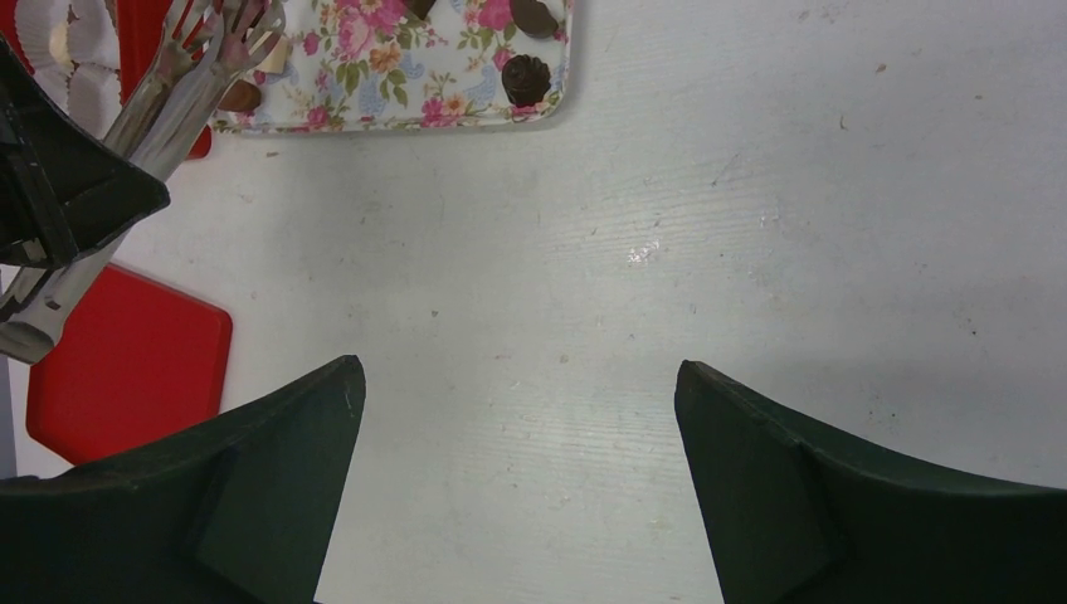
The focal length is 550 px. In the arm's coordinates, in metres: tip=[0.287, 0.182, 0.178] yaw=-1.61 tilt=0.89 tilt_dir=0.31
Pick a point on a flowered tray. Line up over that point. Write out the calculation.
Flowered tray: at (415, 69)
Where the gripper would land: (645, 318)
Gap right in the picture: about -0.149 m
Gap up in the picture: about 0.159 m
Picture right, in the arm's axes = (cos(yaw), sin(yaw)) = (cos(-1.61), sin(-1.61)) = (-0.039, -0.999)
Picture up, in the arm's axes = (-sin(yaw), cos(yaw)) = (0.999, -0.039)
Move = gap right * picture right + gap up * picture up = -0.149 * (-0.039, -0.999) + 0.159 * (0.999, -0.039) = (0.165, 0.143) m
New position = tip + move = (0.287, 0.182) + (0.165, 0.143) = (0.452, 0.325) m
Length of the move = sqrt(0.165^2 + 0.143^2) = 0.218 m
Lined up before the move (within 0.02 m)? 0.218 >= 0.02, so no
